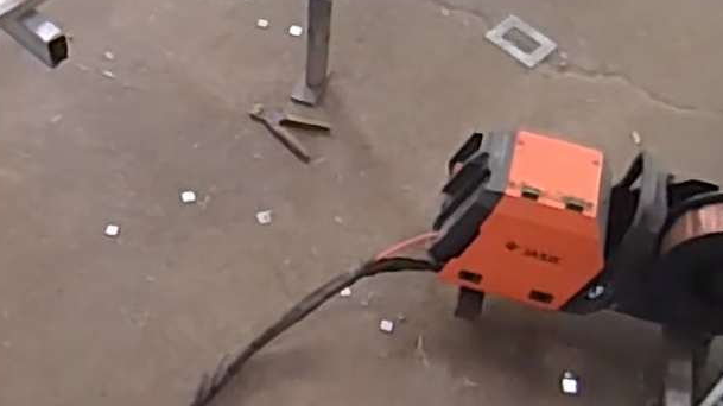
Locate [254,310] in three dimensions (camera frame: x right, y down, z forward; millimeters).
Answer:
(-202, 203, 1694)

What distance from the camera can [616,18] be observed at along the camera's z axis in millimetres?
2213

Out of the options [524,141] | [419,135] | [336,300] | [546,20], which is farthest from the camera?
[546,20]

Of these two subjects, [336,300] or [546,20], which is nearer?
[336,300]

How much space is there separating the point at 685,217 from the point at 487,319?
1.271 ft

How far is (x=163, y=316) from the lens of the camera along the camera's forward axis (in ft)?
5.47

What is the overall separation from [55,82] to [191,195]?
41.5cm

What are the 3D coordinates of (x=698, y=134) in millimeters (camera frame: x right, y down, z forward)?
(698, -140, 1985)

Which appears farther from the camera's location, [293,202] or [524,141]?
[293,202]

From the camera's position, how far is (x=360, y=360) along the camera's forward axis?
1.69 m

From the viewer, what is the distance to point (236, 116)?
76.84 inches

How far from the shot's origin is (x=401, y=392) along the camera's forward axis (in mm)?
1667

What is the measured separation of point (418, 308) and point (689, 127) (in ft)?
2.35

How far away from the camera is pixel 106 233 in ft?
5.82

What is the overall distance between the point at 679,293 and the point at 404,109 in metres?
0.70

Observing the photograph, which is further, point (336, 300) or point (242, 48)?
point (242, 48)

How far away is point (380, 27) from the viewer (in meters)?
2.12

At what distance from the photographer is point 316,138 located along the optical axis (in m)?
1.94

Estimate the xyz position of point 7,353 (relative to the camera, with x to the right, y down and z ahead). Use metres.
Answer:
(-0.641, 0.272, 1.584)

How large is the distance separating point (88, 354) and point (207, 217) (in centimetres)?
37.4

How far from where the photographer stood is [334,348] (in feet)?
5.56

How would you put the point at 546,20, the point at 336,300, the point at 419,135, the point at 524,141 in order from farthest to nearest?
the point at 546,20 → the point at 419,135 → the point at 336,300 → the point at 524,141

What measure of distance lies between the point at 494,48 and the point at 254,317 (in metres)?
0.89
